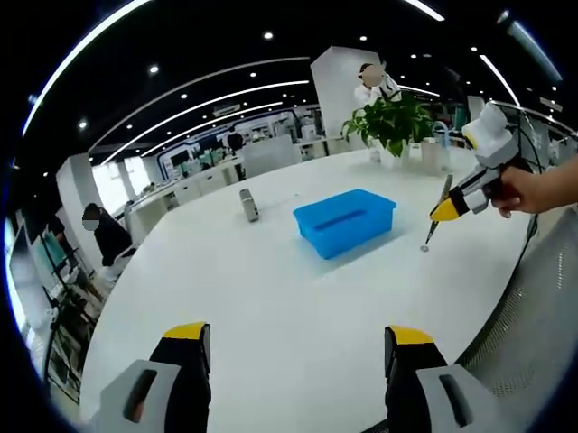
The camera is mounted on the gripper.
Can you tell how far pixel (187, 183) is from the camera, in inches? 87.0 inches, roughly.
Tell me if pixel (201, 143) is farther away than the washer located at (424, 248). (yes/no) yes
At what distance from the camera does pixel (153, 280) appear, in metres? 0.364 metres from the camera.
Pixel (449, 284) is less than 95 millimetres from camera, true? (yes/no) no
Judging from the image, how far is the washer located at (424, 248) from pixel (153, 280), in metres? About 0.593 metres apart.
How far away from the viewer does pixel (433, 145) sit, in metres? It's roughly 0.507 metres from the lens.
